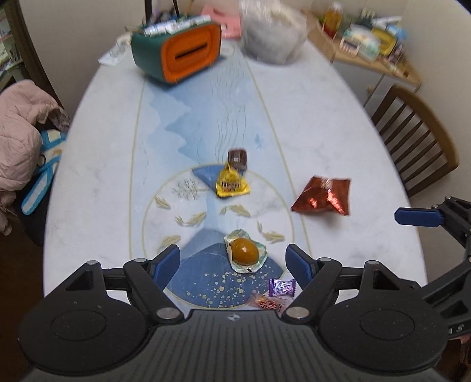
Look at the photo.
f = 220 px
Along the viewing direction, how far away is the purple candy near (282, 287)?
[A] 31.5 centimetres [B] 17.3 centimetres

A

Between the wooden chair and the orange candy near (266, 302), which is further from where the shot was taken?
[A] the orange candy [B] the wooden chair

B

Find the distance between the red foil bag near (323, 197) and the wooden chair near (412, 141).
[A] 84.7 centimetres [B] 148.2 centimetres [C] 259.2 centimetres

A

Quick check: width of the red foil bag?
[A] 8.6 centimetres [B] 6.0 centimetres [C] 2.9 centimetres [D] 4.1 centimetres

B

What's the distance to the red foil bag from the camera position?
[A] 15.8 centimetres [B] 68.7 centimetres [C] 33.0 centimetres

C

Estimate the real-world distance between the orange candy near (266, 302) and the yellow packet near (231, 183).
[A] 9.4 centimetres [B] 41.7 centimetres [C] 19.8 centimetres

C

